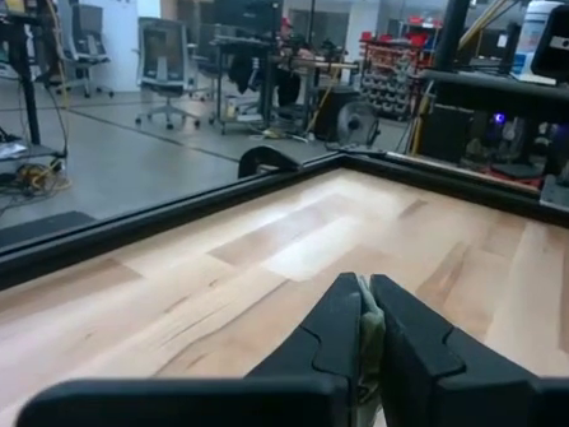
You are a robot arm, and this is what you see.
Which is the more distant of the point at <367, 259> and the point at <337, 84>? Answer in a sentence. The point at <337, 84> lies farther out.
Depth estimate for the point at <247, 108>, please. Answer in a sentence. Its depth is about 3.88 metres.
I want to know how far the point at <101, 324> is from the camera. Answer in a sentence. The depth is 0.28 metres.
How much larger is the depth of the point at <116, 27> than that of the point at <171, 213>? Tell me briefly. Close to 3.88 metres.
